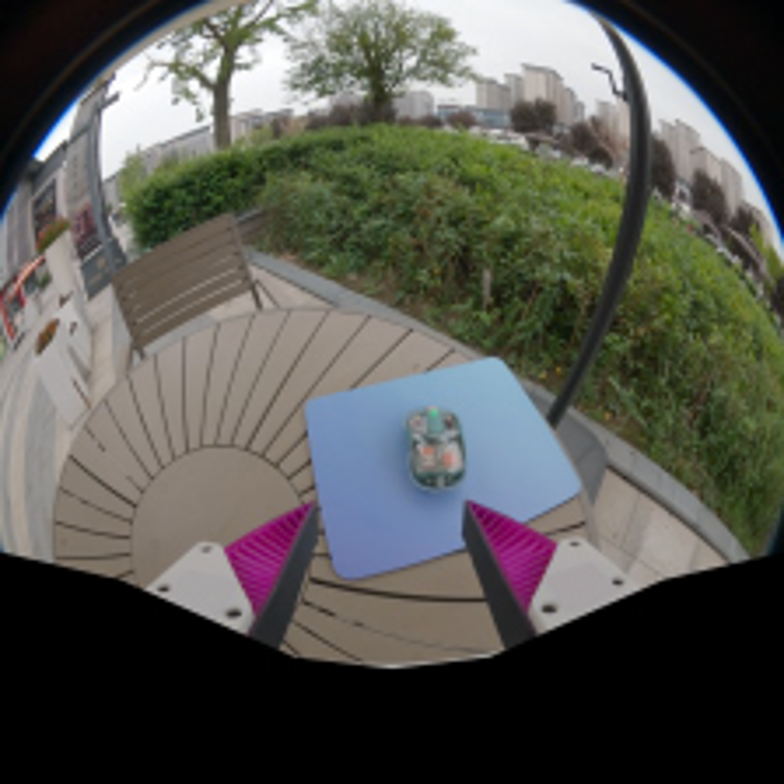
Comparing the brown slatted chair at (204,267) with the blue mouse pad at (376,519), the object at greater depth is the brown slatted chair.
